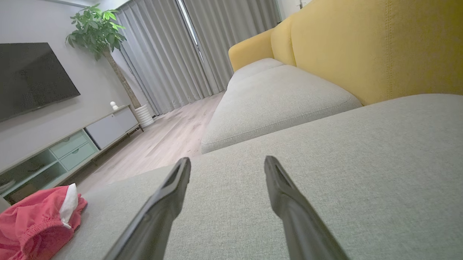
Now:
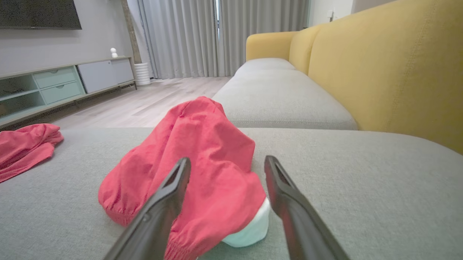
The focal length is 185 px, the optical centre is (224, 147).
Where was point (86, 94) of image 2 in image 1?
[100, 150]
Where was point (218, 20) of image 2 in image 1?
[196, 44]
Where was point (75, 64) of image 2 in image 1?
[83, 127]
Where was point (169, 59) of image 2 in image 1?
[164, 94]
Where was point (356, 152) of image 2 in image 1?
[362, 133]
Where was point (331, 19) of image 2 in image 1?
[300, 6]
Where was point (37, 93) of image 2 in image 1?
[57, 163]
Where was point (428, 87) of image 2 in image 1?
[416, 41]
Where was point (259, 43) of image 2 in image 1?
[242, 51]
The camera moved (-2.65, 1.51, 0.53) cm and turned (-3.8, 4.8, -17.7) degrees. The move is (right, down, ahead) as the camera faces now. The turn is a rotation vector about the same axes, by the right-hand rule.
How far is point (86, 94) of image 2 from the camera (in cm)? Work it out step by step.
Match in image 1: (100, 150)
Lens distortion: small
With the camera's turn undone = (100, 150) rotated by (3.8, -4.8, 17.7) degrees = (83, 95)
Shift in x = 83 - 86 = -3 px, too small to triangulate
Depth by eye ≈ 208.4 cm
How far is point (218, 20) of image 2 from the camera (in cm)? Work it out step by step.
Match in image 1: (196, 44)
Lens distortion: small
With the camera's turn undone = (196, 44) rotated by (3.8, -4.8, 17.7) degrees = (215, 20)
Shift in x = 215 - 218 = -3 px, too small to triangulate
Depth by eye ≈ 316.1 cm
